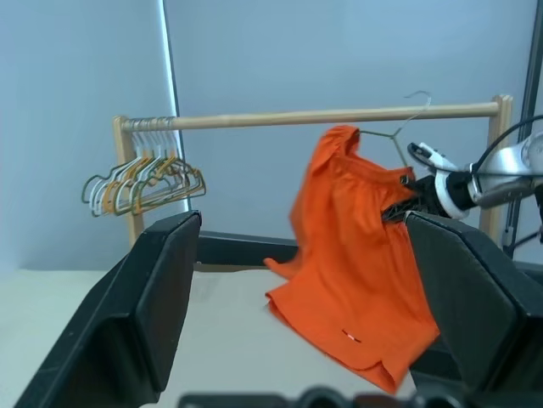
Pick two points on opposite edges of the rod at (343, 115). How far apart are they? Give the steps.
Real span ≈ 67.1 cm
Edge pixels: (123, 124), (498, 109)
Span in pixels = √((498 - 123)² + (124 - 109)²) = 375 px
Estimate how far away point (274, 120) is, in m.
0.65
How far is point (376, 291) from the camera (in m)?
0.56
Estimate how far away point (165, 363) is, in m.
0.07
